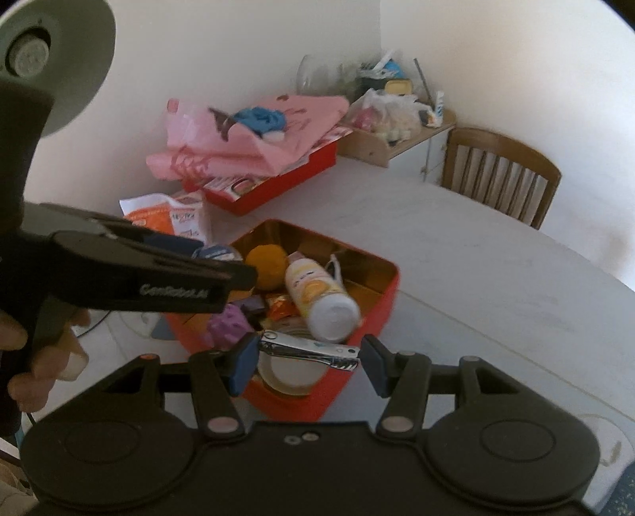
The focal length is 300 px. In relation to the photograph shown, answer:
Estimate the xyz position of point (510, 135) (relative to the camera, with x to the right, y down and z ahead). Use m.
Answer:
(0.730, -0.504, 0.826)

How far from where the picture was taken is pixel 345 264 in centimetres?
34.5

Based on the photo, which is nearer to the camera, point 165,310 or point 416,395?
point 416,395

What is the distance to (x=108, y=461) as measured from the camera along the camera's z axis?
0.037 meters

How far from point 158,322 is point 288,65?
702mm

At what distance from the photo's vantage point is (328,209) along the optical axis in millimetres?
495

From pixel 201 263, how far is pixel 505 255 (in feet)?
1.438

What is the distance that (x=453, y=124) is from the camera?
90.6 centimetres

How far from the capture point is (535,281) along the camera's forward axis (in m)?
0.348

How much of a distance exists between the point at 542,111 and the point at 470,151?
13.56 inches

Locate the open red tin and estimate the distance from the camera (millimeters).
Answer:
[381, 308], 266 millimeters

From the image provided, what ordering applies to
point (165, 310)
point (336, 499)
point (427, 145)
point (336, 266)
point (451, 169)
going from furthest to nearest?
point (451, 169) → point (427, 145) → point (336, 266) → point (165, 310) → point (336, 499)

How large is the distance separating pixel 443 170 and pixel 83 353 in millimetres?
1174

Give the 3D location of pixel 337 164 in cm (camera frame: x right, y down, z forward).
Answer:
(5.4, -24.2, 63.8)

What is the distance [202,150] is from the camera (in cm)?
39.9

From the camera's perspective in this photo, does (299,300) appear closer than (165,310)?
No

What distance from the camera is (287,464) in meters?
0.046

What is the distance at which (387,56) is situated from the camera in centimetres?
84.0
